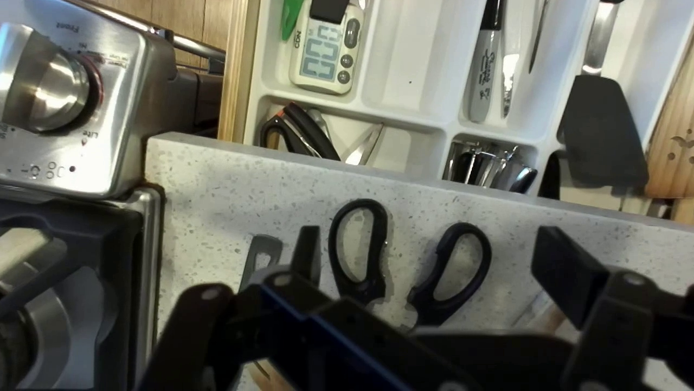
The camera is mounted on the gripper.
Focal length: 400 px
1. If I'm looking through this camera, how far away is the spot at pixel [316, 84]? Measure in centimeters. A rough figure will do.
The camera is 39 cm from the spot at pixel [316, 84].
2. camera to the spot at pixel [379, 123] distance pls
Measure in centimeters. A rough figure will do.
40 cm.
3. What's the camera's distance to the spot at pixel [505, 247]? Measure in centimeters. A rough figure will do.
29 cm, roughly.
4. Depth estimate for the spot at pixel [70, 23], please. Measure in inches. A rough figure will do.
The depth is 10 in.
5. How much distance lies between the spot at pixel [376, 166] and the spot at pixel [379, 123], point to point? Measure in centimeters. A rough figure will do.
Best guess: 5 cm.
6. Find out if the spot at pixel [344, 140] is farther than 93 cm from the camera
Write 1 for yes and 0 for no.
0
